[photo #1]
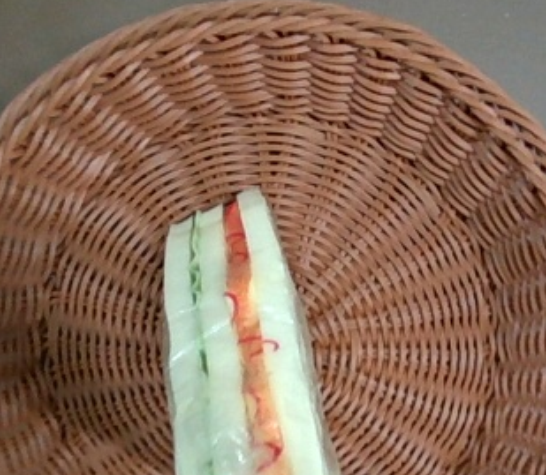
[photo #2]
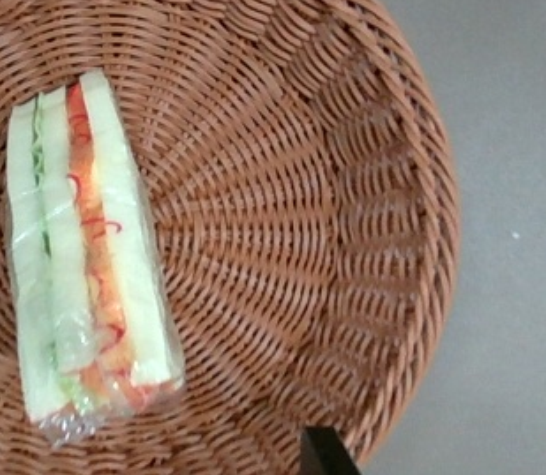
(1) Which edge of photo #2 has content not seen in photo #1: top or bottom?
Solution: Bottom.
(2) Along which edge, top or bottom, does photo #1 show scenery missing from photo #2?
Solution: Top.
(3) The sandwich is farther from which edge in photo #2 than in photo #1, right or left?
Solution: Right.
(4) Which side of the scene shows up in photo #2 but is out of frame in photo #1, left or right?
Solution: Right.
